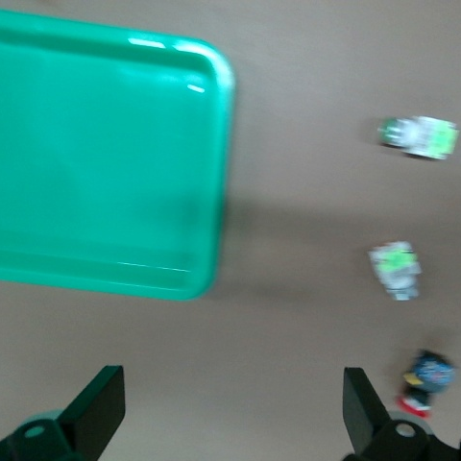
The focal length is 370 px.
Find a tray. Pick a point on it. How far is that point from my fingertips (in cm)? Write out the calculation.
Where the fingertips would meet: at (235, 375), depth ≈ 16.4 cm
Tray: at (74, 155), depth ≈ 40.0 cm
Ahead = object depth − fingertip depth = 40.0 − 16.4 = 23.6 cm
Right of the fingertips ≈ -18.9 cm
Down from the fingertips ≈ -14.8 cm
Distance = √(ahead² + right² + down²) = √(23.6² + (-18.9)² + (-14.8)²) = 33.7 cm
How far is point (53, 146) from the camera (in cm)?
39.7
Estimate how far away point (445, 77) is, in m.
0.375
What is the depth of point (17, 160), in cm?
40.2
